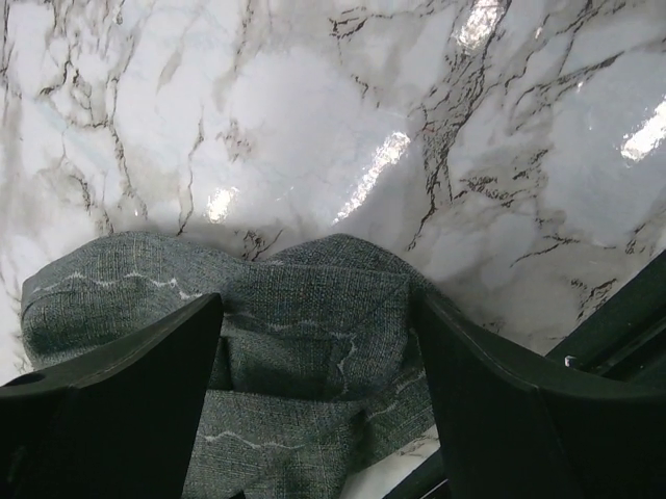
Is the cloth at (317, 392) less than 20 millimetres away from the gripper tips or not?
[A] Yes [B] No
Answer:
B
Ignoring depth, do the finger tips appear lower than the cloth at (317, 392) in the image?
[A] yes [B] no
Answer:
B
